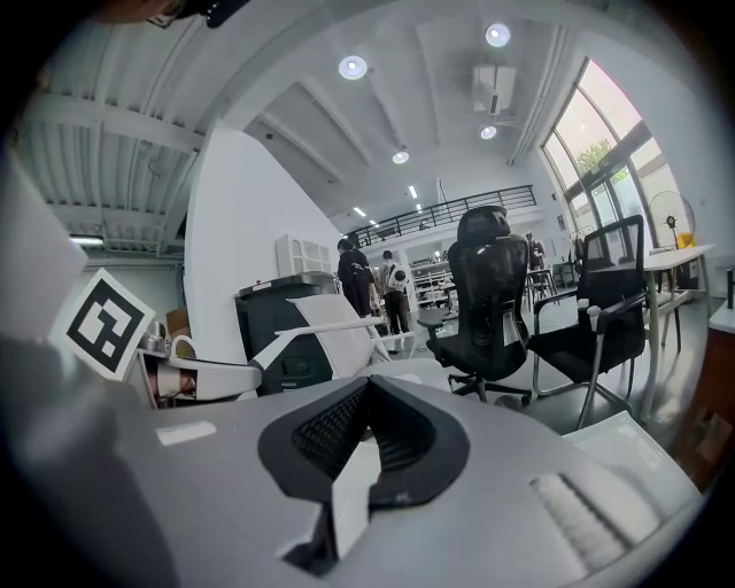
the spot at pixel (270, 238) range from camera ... 2.16 metres
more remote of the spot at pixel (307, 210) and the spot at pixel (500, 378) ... the spot at pixel (307, 210)
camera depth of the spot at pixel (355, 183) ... 5.49 metres
